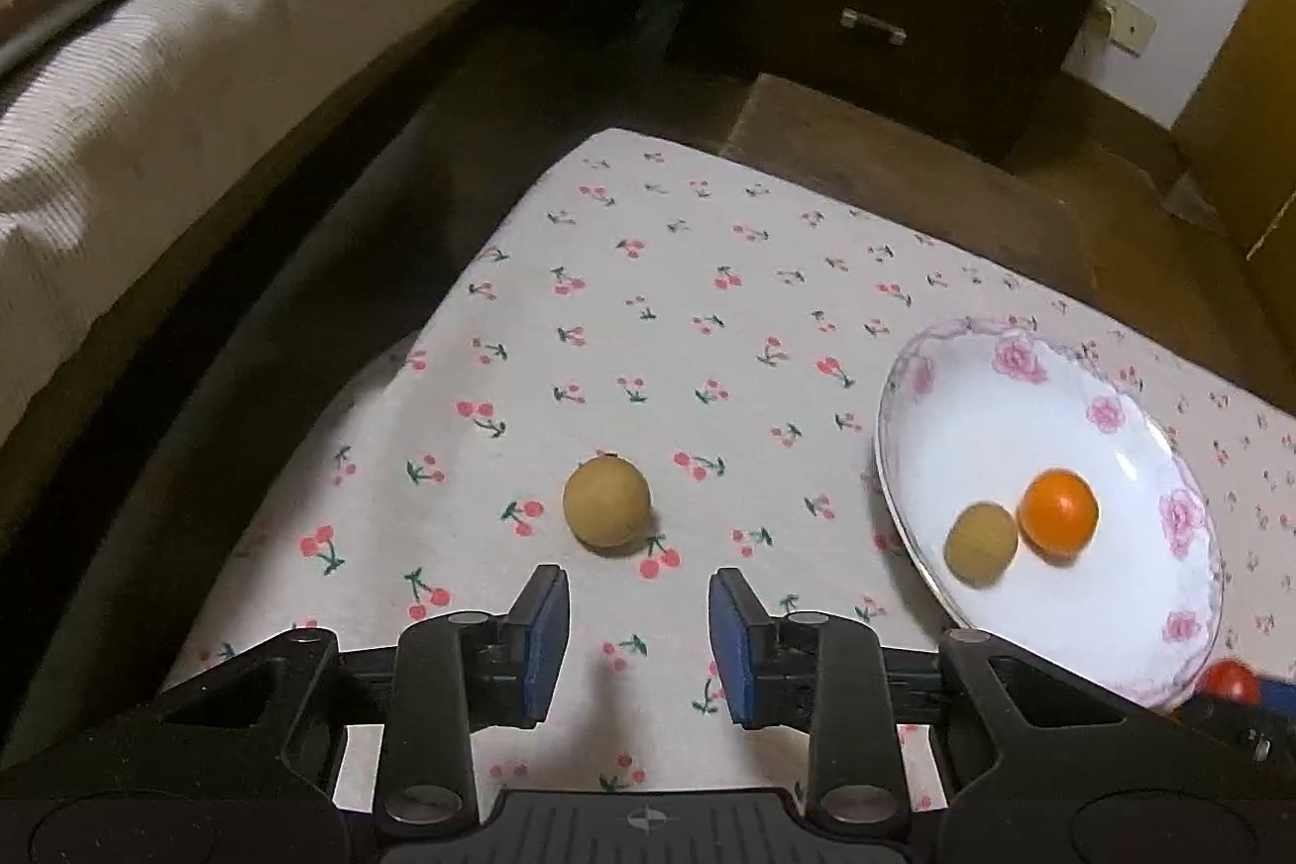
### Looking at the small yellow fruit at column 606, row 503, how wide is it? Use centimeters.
2.8

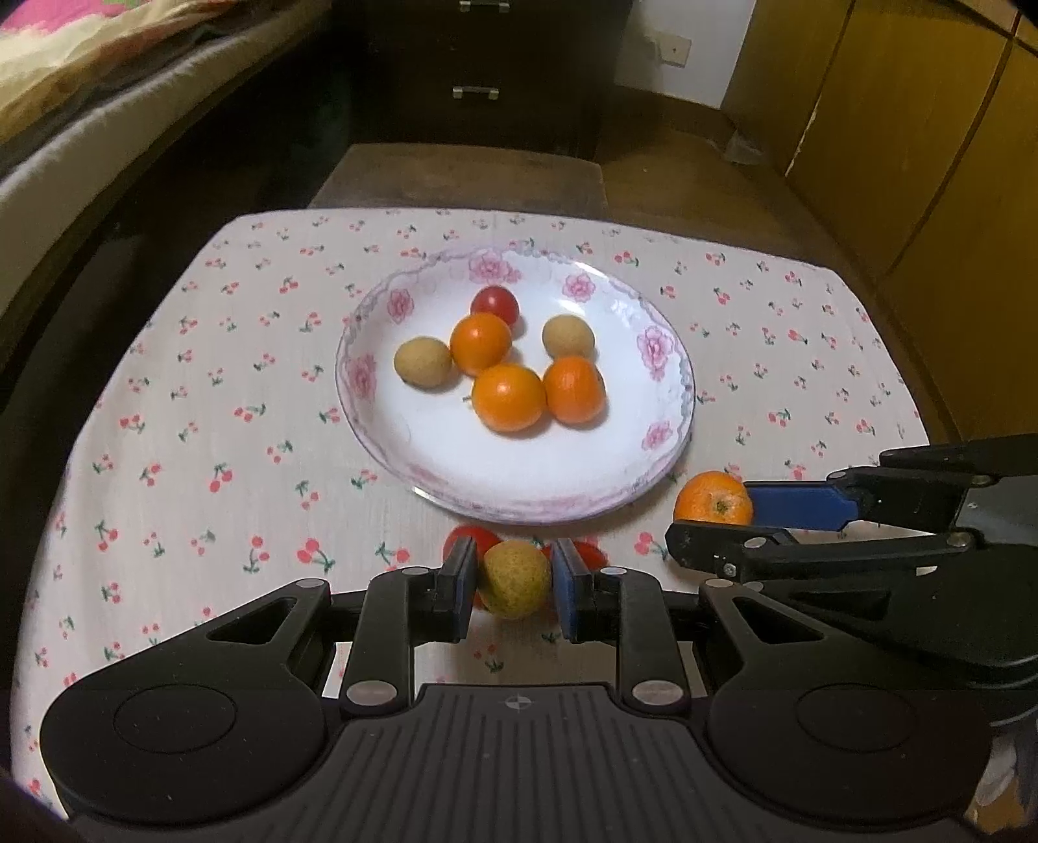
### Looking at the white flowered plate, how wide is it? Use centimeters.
17.9

